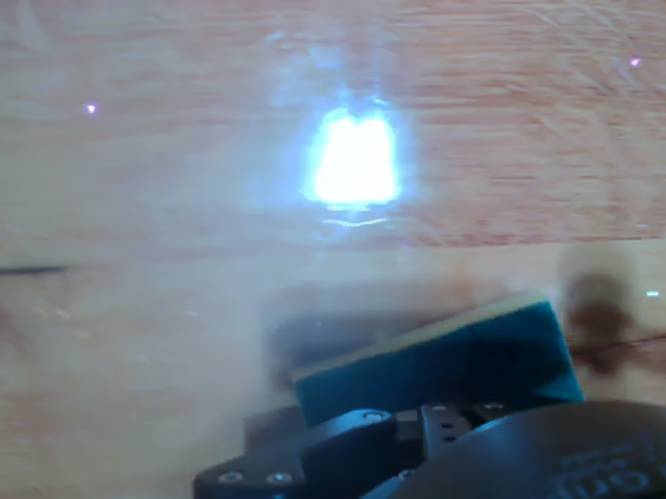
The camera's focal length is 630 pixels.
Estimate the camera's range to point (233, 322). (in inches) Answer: 9.4 inches
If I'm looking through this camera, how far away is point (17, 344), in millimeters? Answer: 237 millimeters
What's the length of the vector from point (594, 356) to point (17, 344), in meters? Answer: 0.219 meters
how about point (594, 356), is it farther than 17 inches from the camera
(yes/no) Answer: no
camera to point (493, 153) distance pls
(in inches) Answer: 9.4 inches
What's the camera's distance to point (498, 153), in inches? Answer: 9.4 inches
